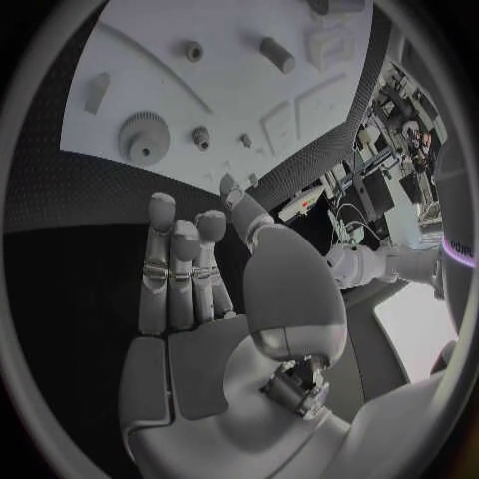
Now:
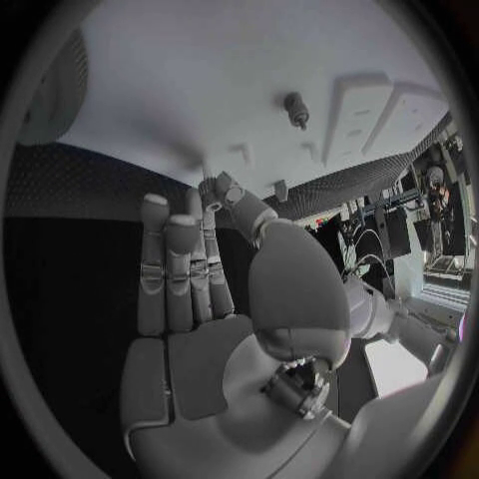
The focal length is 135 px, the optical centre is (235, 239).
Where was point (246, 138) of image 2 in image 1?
[227, 157]
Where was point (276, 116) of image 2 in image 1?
[239, 144]
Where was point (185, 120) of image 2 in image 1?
[201, 156]
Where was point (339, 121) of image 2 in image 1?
[270, 134]
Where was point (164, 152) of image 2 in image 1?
[190, 171]
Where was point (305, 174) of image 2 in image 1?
[267, 165]
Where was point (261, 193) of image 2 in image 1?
[242, 185]
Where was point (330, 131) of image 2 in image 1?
[269, 139]
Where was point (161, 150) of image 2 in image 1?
[189, 171]
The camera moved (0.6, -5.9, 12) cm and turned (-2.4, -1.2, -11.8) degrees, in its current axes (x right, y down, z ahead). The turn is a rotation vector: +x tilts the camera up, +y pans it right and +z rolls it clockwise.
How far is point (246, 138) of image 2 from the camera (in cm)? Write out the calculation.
In image 1: (227, 157)
Lens distortion: too large to triangulate
Estimated depth ≈ 10.1 cm
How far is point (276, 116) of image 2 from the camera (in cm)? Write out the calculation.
In image 1: (239, 144)
Lens distortion: too large to triangulate
Estimated depth ≈ 8.3 cm
